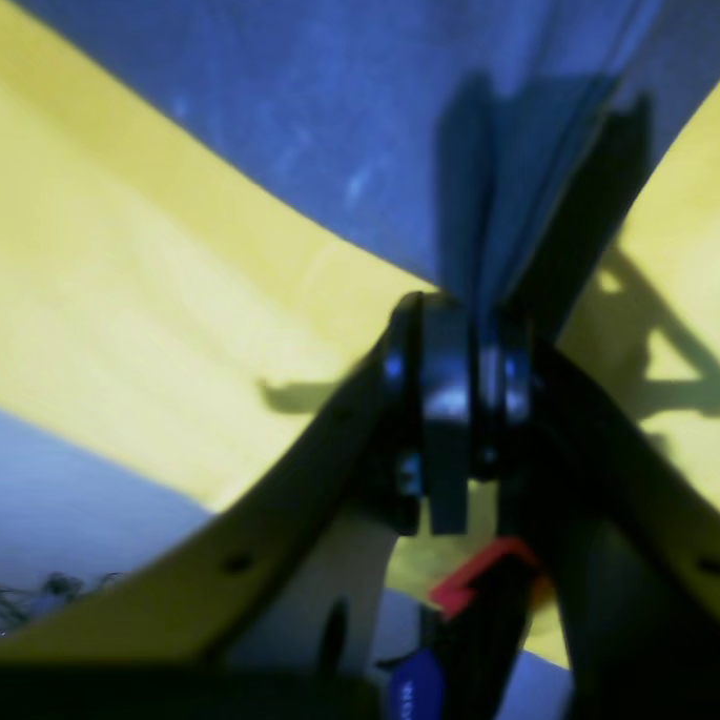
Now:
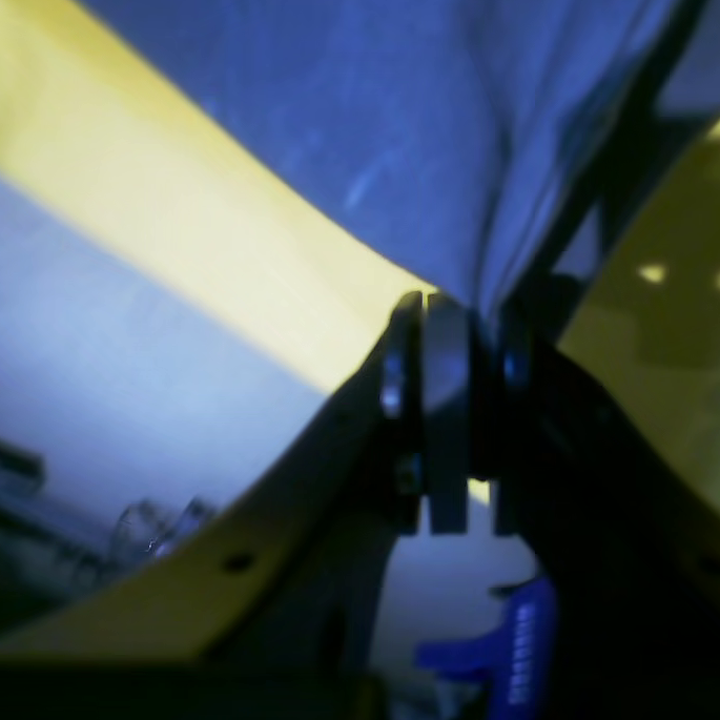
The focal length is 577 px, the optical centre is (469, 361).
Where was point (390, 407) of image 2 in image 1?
on the gripper
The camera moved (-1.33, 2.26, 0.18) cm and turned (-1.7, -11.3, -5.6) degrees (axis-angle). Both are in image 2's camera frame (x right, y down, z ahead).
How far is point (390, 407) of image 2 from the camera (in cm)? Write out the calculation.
Same point in image 1: it moves with the camera, so can't triangulate
Estimated depth ~ 8.8 cm
